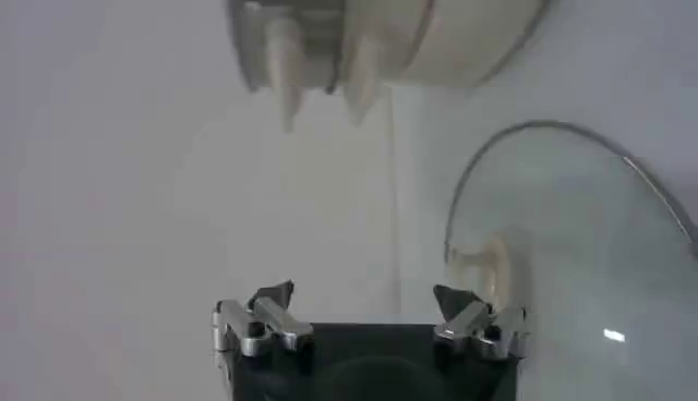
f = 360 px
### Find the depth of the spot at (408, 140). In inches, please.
About 22.1 inches.

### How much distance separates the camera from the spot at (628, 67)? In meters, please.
About 0.204 meters.

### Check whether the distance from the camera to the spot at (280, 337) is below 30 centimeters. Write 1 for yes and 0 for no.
1

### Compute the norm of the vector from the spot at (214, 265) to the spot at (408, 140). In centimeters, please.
About 38.5 centimeters.

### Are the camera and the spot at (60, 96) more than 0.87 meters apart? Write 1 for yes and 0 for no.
0

